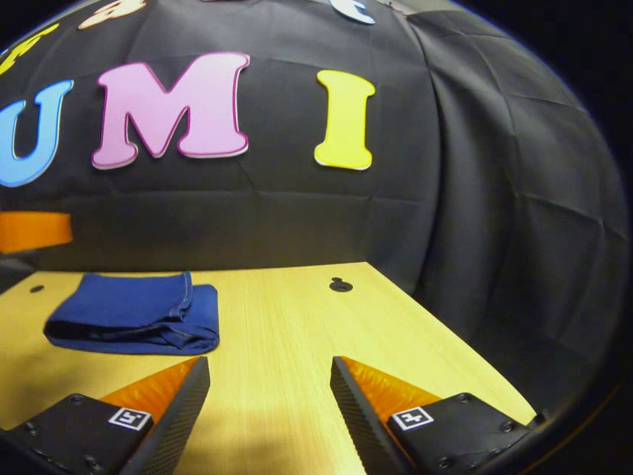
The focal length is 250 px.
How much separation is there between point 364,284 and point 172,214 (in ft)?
1.577

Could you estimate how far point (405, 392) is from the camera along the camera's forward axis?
9.3 centimetres

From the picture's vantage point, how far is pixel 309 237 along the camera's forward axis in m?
0.607

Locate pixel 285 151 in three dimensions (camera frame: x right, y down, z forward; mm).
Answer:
(-59, -213, 499)

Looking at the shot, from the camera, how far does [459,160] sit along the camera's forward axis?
659 millimetres

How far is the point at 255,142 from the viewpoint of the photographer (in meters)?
0.468

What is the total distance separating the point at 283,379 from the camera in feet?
0.884

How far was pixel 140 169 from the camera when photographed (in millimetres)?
400

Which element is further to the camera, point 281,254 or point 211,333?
point 281,254

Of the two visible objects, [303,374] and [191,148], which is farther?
[191,148]

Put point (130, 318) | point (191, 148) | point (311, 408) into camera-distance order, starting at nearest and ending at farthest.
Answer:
point (311, 408)
point (130, 318)
point (191, 148)

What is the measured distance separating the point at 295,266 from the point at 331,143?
14.31 inches

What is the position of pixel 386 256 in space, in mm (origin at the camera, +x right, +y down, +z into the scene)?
(214, 63, 715)

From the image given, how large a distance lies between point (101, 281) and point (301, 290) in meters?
0.444

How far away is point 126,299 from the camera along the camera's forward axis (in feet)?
1.130

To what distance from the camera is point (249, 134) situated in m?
0.457

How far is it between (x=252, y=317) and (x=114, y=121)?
55.7cm

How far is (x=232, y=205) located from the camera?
1.674ft

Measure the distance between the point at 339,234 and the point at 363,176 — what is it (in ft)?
0.588

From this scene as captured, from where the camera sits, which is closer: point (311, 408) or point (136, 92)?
point (311, 408)

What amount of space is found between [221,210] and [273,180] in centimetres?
13.8

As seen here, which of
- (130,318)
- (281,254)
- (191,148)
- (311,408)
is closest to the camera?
(311,408)

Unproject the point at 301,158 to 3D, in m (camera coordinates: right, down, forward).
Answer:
(-0.027, -0.200, 0.519)
